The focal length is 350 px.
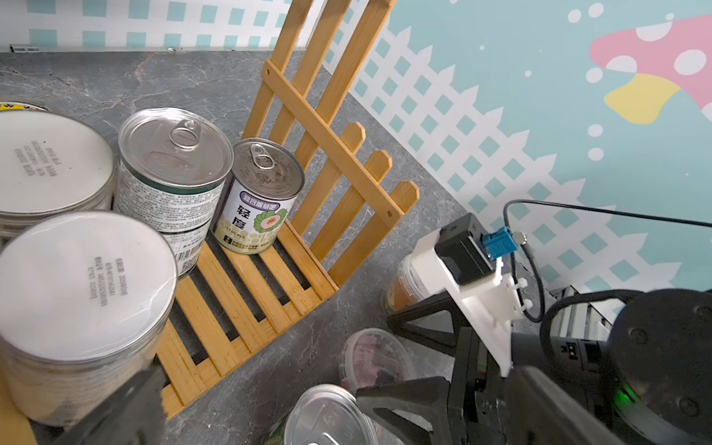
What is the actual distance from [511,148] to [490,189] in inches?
3.38

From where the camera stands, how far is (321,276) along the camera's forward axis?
0.394m

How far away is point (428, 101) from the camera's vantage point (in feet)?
2.434

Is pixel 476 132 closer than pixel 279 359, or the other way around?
pixel 279 359

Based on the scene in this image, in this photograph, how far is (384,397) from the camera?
269 millimetres

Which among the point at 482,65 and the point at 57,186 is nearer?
the point at 57,186

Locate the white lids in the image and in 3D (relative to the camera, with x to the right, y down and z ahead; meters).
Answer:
[81,285], at (-0.141, 0.030, 0.174)

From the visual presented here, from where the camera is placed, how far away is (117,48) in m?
0.495

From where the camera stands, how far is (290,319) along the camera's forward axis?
0.345 meters

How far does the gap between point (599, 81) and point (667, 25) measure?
0.098 metres

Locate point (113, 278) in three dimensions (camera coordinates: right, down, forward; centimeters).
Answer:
(-13.1, 2.8, 18.4)

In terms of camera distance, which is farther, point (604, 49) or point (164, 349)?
point (604, 49)

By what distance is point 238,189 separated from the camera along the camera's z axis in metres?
0.306

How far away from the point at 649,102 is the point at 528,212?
24.3cm

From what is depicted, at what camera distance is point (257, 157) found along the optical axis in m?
0.330

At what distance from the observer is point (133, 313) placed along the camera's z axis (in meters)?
0.180

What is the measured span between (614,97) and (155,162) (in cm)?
66.5

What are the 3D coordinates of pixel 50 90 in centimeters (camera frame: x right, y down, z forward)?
(-34.9, -14.1, 36.8)
